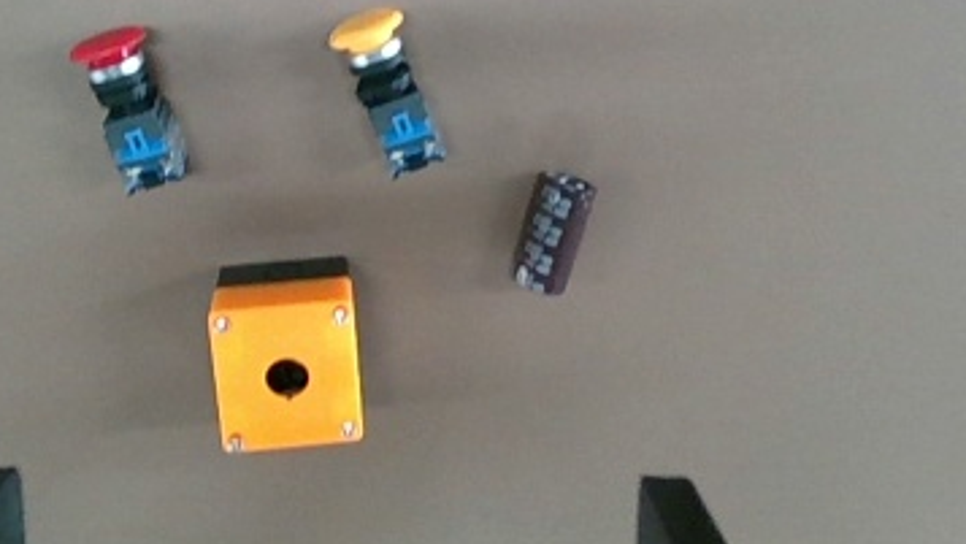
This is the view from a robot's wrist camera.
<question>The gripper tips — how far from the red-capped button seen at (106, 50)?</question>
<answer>Approximately 38.1 cm.</answer>
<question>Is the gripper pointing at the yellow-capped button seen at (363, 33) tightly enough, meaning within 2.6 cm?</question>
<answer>no</answer>
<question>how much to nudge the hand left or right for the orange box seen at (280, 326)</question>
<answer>Estimate: 5.0 cm to the left.</answer>
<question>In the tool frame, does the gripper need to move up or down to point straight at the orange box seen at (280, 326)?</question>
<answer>In the gripper frame, the vertical direction toward the orange box seen at (280, 326) is down.</answer>
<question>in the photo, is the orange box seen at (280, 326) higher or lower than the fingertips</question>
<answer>The orange box seen at (280, 326) is higher in the photo.</answer>
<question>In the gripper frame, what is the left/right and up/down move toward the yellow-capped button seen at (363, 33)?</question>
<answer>Move the gripper 0.8 cm to the left and 6.1 cm up.</answer>
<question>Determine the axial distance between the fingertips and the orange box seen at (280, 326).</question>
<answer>I'd say 35.0 cm.</answer>
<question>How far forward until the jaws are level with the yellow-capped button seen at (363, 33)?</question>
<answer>Still 36.1 cm.</answer>
